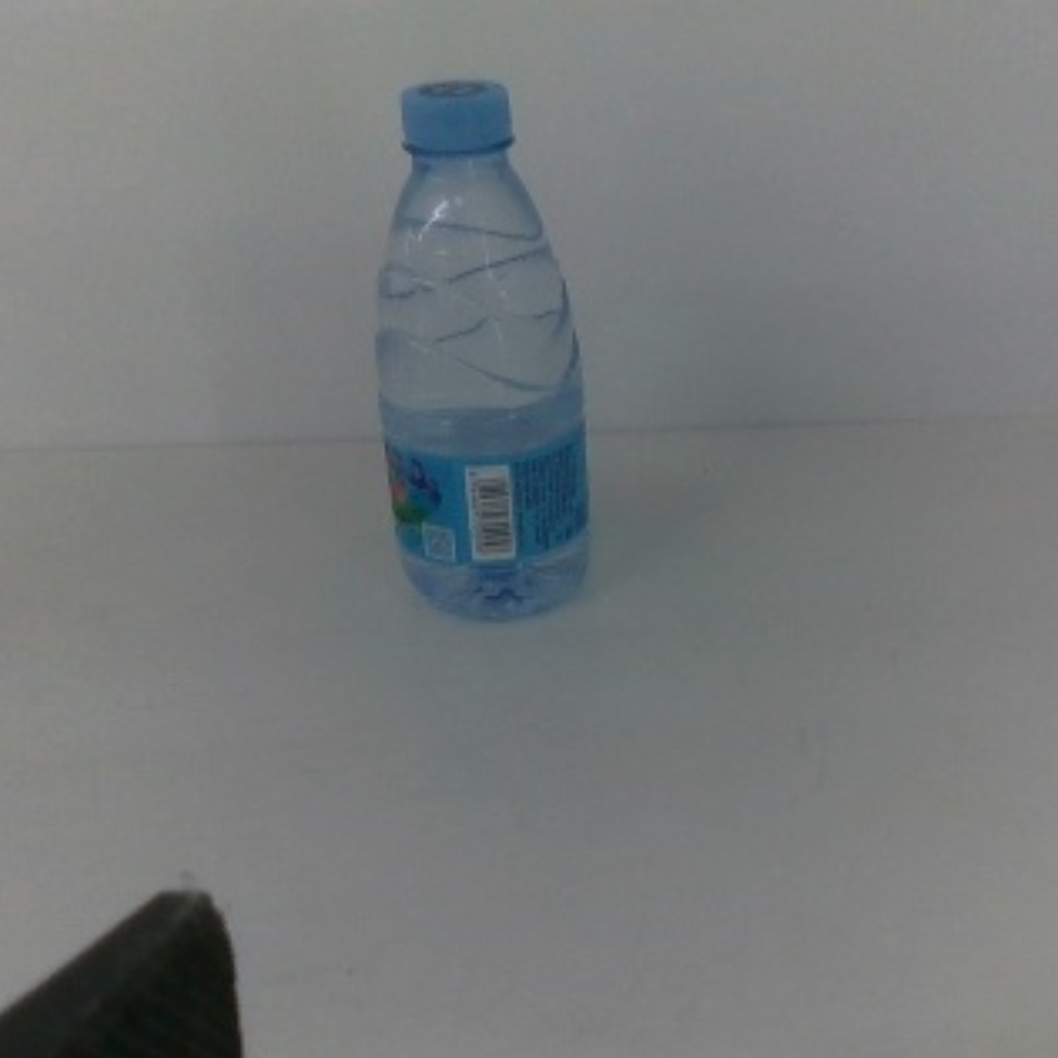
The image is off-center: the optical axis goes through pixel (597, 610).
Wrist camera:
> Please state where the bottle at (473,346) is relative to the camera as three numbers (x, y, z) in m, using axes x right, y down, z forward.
[-0.038, -0.081, 0.462]
